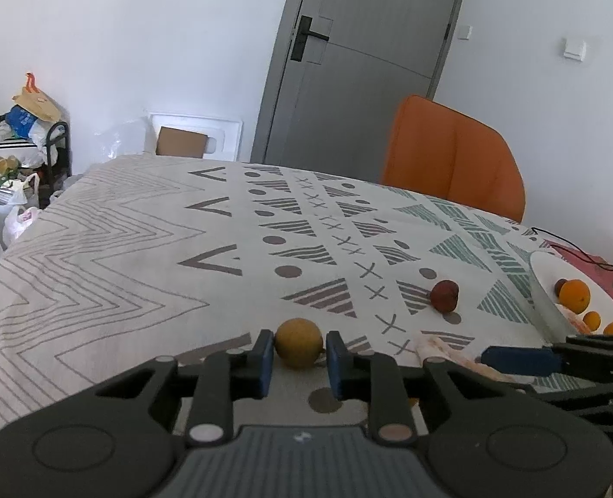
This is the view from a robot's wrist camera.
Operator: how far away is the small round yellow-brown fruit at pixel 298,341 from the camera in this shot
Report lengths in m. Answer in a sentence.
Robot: The small round yellow-brown fruit at pixel 298,341 sits about 0.144 m away.
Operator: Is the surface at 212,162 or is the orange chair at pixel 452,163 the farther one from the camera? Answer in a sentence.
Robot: The orange chair at pixel 452,163, it's more distant.
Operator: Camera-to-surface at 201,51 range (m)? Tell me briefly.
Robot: 1.238 m or so.
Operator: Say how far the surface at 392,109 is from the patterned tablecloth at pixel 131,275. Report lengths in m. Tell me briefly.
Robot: Best guess: 1.669 m.
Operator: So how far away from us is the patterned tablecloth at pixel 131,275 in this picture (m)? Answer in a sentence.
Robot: It's about 0.184 m away.
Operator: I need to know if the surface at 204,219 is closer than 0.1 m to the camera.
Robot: no
